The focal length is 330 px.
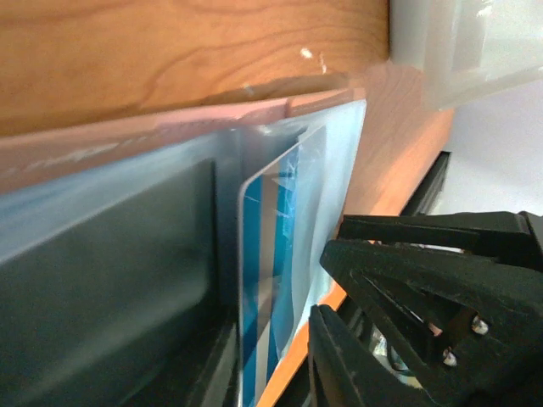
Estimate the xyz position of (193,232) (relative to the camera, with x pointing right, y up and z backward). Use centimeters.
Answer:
(-1.7, -0.7, -7.7)

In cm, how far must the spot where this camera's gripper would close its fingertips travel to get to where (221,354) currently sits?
2.5

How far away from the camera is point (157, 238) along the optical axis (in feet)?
0.225

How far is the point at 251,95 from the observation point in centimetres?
9.0

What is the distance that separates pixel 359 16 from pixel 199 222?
0.114 m

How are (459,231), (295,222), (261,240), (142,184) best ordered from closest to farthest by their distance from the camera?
(142,184) < (261,240) < (295,222) < (459,231)

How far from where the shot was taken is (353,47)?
13.8 cm

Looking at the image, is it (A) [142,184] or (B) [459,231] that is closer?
(A) [142,184]

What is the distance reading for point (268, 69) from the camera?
93mm

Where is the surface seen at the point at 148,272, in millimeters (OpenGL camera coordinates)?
(-25, -14, -69)

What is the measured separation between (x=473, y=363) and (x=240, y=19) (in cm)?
13.6

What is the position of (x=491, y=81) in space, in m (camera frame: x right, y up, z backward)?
(0.104, 0.057, -0.154)

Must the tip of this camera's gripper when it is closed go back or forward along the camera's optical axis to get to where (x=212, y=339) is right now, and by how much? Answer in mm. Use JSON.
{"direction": "back", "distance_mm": 24}

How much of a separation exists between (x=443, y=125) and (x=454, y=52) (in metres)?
0.327

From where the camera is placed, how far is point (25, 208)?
0.158ft

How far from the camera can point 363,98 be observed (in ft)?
0.534

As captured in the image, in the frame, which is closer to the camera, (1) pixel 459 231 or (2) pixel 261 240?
(2) pixel 261 240

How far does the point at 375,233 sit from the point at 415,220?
0.062ft

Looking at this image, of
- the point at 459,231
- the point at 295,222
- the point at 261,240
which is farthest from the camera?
the point at 459,231

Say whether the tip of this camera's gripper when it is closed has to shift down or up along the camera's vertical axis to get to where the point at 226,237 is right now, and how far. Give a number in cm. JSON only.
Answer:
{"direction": "up", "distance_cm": 2.6}

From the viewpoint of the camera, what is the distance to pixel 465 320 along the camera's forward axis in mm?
125

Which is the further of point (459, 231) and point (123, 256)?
point (459, 231)

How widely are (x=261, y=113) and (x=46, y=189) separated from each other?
0.175 ft

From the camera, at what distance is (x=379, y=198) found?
23.8 centimetres

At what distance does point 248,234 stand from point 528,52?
0.167 meters

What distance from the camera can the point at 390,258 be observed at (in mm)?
130

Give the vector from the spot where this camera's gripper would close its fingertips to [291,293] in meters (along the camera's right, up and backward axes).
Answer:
(0.007, 0.002, -0.028)
